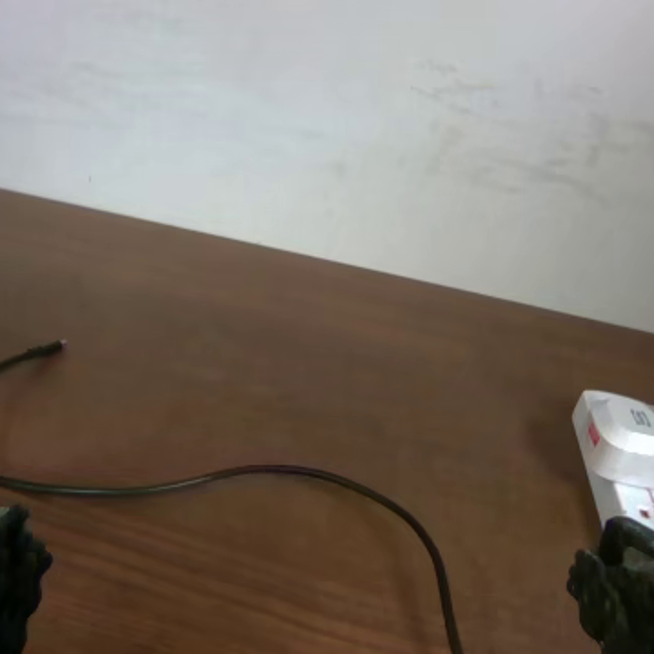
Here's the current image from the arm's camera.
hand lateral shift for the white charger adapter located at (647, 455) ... 19 centimeters right.
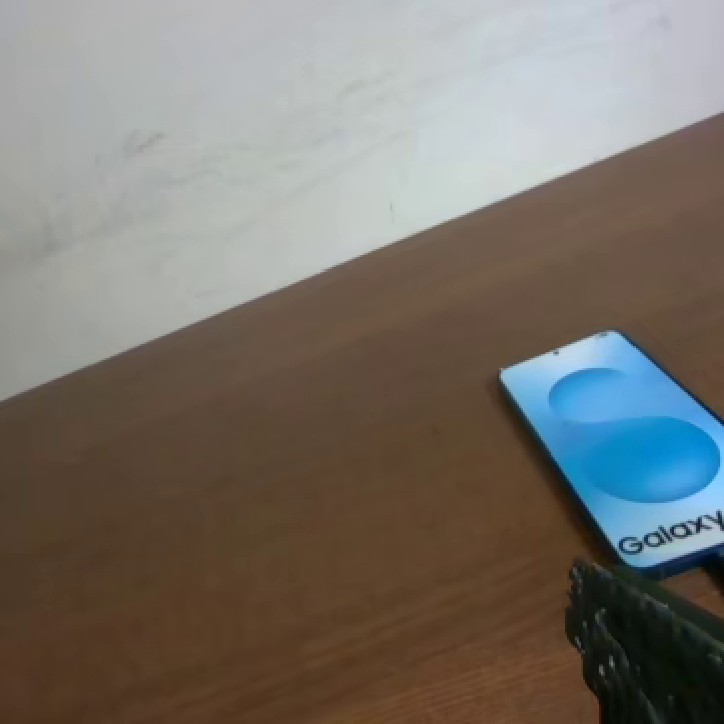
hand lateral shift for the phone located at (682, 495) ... 17 centimeters right.
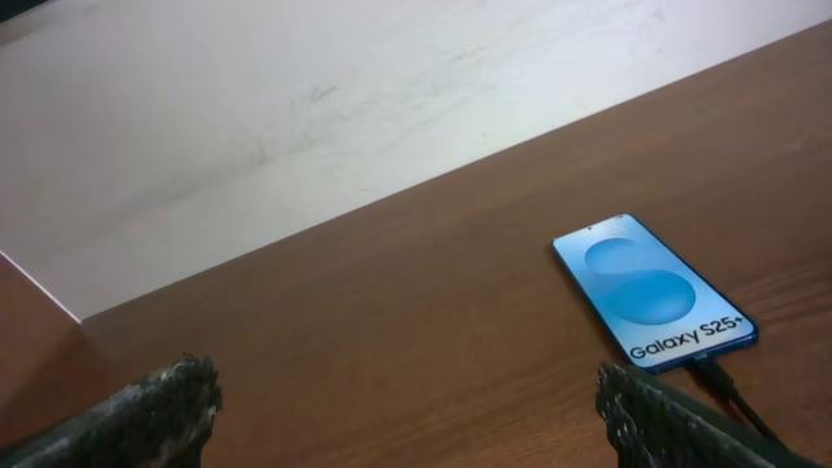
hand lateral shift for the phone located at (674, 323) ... 17 centimeters right.
